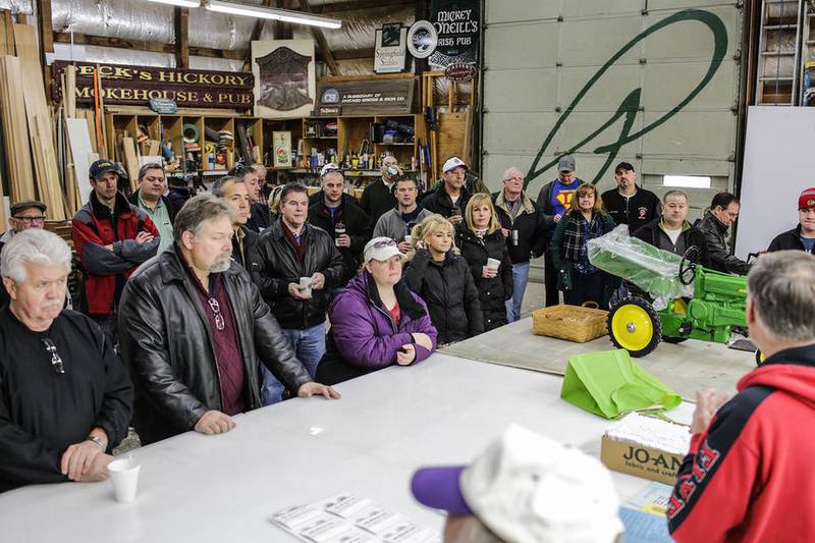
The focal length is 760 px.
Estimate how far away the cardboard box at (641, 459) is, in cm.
237.6
